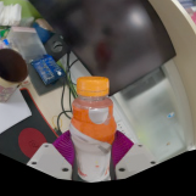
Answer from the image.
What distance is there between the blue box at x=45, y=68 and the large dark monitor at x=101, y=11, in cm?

27.4 cm

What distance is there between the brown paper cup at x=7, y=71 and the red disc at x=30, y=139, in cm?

18.0 cm

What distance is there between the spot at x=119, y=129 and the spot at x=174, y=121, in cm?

30.2 cm

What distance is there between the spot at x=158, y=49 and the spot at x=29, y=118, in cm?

45.4 cm

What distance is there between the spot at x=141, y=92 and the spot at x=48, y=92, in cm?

38.6 cm

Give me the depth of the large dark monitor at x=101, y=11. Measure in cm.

24.1 cm

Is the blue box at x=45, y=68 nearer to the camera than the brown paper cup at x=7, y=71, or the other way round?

the brown paper cup

